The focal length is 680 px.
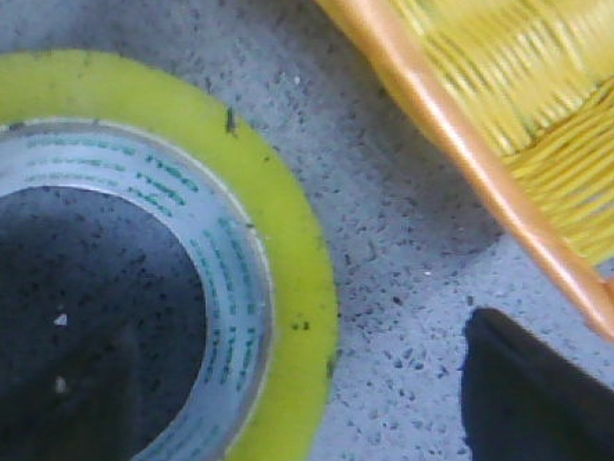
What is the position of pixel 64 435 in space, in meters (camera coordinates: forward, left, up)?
(0.080, 0.028, -0.023)

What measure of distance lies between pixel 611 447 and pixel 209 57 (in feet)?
0.538

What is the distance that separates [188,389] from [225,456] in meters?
0.036

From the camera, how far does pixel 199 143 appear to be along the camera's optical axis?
0.160 meters

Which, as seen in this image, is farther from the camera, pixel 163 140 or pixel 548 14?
pixel 548 14

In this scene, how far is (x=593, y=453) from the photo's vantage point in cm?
7.2

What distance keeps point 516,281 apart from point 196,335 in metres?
0.112

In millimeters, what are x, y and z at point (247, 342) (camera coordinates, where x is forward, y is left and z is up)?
(165, 14, -27)

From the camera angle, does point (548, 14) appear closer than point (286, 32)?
No

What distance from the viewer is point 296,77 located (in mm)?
216

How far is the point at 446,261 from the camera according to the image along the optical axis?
22.6 centimetres

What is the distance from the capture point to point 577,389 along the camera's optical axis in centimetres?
8.6

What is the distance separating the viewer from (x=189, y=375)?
7.35 inches

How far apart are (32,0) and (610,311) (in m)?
0.171

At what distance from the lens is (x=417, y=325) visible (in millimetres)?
218

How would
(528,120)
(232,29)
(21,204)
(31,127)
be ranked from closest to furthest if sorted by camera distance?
1. (31,127)
2. (21,204)
3. (232,29)
4. (528,120)

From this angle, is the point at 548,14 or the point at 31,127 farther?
the point at 548,14

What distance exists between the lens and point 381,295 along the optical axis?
0.215m

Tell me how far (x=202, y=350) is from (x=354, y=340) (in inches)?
1.87

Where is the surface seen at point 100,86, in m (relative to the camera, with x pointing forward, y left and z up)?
(0.154, 0.047, 0.033)

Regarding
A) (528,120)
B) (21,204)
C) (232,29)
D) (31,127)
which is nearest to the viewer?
(31,127)

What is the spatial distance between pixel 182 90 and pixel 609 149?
146 millimetres

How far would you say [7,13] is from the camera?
18.5 centimetres
